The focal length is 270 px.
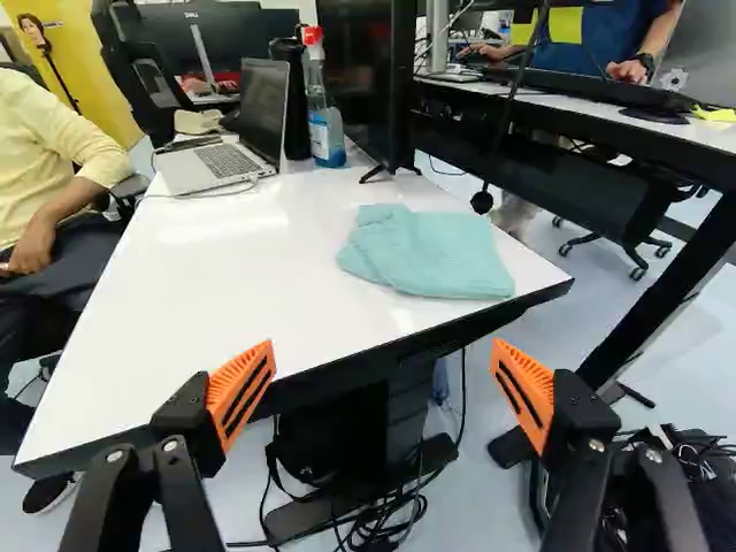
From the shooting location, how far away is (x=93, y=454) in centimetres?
19.4

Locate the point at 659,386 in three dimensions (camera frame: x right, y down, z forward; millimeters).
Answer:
(1118, 398, 1062)

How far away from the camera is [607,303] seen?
142.7cm

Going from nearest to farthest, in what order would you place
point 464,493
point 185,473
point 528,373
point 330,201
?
point 185,473 < point 528,373 < point 330,201 < point 464,493

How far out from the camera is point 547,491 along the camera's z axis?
754mm

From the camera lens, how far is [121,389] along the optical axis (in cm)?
23.8

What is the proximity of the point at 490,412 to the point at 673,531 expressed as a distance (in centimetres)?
105.0

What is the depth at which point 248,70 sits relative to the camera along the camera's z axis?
2.434 feet

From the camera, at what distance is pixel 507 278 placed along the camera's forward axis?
1.127 ft

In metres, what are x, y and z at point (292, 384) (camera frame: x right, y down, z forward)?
(-0.082, 0.094, 0.264)

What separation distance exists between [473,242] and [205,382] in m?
0.384

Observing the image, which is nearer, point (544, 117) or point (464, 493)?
point (544, 117)

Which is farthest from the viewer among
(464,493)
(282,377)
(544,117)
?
(464,493)

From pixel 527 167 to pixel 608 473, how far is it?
1.892 ft

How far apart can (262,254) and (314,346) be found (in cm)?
19.5

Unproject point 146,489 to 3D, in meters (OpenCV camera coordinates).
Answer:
(-0.090, 0.079, 0.104)

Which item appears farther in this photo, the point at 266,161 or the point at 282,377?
the point at 266,161

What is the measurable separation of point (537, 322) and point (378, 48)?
130.7 centimetres

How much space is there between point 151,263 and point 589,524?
0.501 m

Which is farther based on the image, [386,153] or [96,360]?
[386,153]

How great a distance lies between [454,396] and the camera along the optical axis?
102.9 centimetres

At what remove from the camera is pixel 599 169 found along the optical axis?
0.420 meters

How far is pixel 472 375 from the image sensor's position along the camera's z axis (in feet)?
3.637
